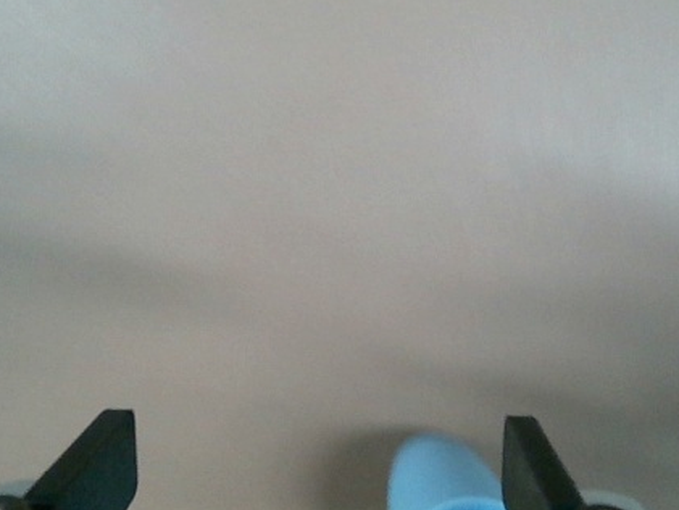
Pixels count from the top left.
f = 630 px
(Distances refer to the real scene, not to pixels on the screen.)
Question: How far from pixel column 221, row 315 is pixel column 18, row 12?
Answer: 0.216 m

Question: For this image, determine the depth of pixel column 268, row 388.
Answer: 0.409 m

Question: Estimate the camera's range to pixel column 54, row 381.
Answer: 0.403 m

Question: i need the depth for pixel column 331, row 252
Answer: 0.394 m

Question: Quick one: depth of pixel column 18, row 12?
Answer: 0.360 m

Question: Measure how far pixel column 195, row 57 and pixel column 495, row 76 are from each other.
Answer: 0.183 m

